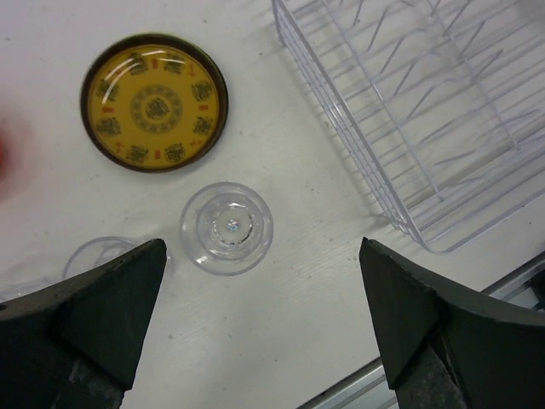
**Is the tool tip closer to the dish rack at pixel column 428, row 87 or the patterned yellow-brown plate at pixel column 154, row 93?**
patterned yellow-brown plate

